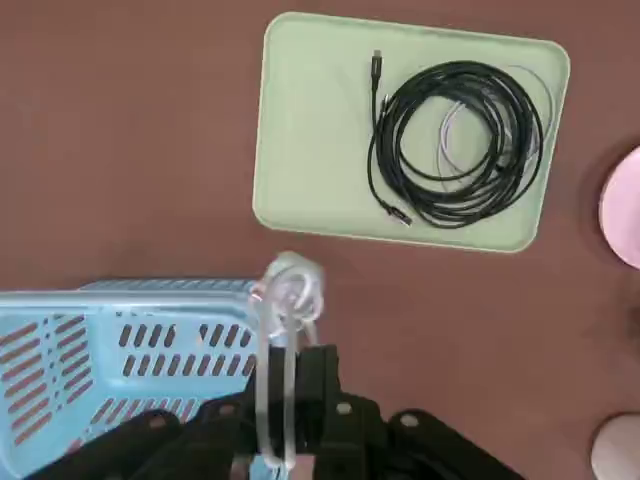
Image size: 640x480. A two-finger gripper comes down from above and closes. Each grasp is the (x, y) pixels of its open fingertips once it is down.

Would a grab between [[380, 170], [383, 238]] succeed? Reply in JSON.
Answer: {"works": false, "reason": "slips"}

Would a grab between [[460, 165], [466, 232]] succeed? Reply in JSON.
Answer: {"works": true}

